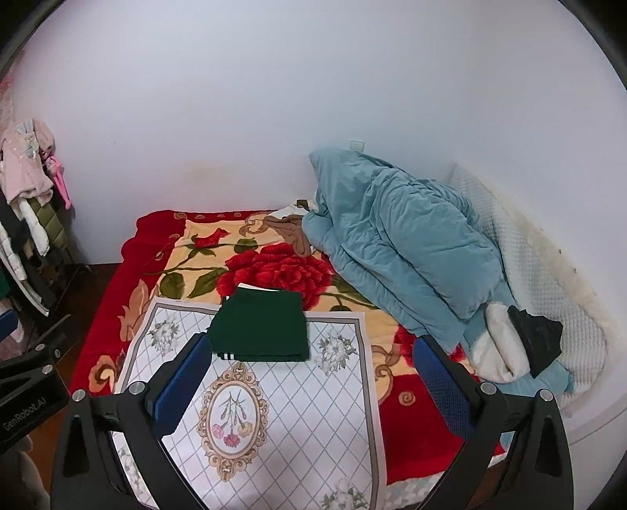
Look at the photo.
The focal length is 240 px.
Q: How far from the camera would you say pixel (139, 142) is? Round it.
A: 97 centimeters or so.
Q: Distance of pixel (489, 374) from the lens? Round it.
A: Pixel (489, 374) sits about 66 centimeters away.
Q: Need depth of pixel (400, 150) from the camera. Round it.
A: 124 centimeters from the camera.
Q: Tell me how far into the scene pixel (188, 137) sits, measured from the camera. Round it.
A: I'd estimate 104 centimeters.
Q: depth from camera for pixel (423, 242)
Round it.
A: It's roughly 79 centimeters from the lens.
